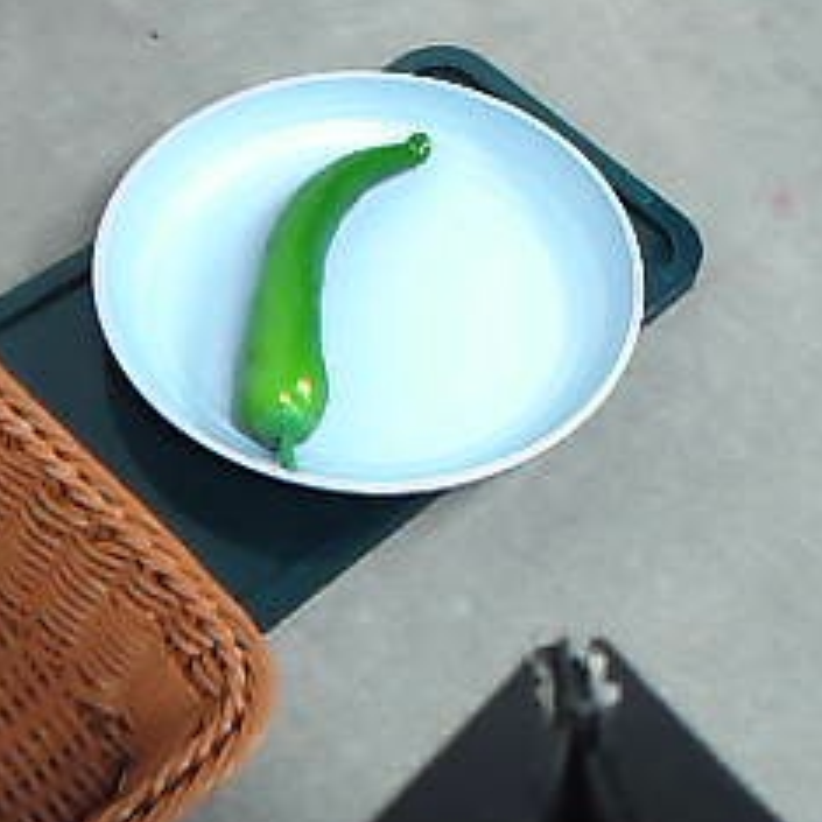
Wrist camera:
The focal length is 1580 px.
* **the plate at [484, 281] measured width:** 7.9 inches
* **the pepper at [281, 369]–the plate at [484, 281] distance:** 4.0 inches
* **depth of the pepper at [281, 369]:** 21.7 inches
